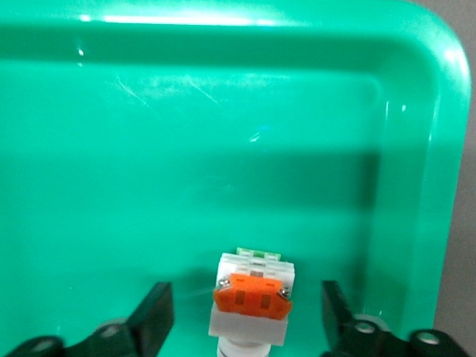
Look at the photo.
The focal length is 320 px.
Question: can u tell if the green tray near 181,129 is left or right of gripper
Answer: left

